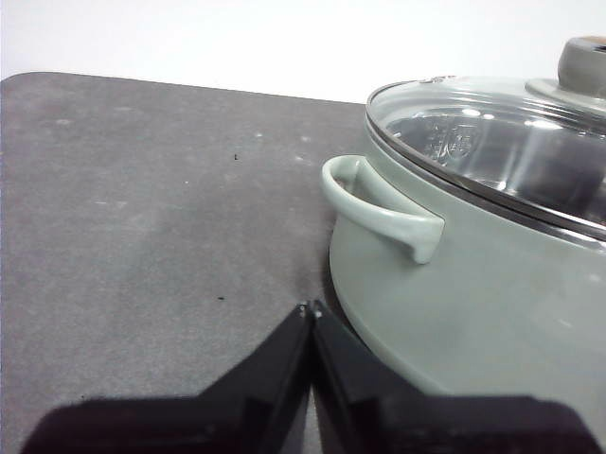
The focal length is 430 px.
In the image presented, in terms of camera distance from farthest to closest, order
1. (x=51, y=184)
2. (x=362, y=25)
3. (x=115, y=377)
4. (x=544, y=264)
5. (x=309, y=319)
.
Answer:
1. (x=362, y=25)
2. (x=51, y=184)
3. (x=115, y=377)
4. (x=544, y=264)
5. (x=309, y=319)

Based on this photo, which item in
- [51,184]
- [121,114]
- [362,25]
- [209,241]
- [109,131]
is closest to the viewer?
[209,241]

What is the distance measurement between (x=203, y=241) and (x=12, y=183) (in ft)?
0.64

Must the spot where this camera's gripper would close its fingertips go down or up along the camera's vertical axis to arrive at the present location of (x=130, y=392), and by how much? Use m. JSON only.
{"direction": "down", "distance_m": 0.061}

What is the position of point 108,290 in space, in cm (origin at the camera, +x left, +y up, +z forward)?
(13.9, -4.4, 29.8)

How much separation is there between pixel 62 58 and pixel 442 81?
0.64 metres

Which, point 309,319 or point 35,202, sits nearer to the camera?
point 309,319

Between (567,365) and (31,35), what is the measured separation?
0.81m

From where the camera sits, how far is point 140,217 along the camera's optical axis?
0.38 meters

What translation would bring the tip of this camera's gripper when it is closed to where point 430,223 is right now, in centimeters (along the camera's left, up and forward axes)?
(-5.6, 3.1, 8.0)

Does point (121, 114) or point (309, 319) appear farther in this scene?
point (121, 114)

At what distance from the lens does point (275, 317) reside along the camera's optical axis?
0.30 metres

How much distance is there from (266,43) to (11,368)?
61.9 centimetres

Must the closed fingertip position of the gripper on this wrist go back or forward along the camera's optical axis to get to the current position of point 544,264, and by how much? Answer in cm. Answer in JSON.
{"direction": "forward", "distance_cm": 5.9}

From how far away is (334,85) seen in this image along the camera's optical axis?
2.510ft

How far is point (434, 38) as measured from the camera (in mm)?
736

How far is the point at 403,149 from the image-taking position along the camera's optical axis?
22.3 cm

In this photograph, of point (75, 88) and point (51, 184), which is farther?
point (75, 88)

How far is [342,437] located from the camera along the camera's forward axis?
8.0 cm

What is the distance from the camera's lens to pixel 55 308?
27.9 cm

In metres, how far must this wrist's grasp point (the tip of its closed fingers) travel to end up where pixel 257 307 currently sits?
0.18

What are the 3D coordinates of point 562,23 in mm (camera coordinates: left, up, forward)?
(-433, 351, 738)

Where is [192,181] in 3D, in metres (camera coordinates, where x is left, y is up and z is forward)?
(0.122, 0.048, 0.448)

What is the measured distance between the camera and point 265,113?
0.66 meters

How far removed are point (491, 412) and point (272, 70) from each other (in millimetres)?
750

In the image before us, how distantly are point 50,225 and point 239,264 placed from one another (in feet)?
0.52

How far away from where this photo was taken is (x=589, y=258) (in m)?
0.17
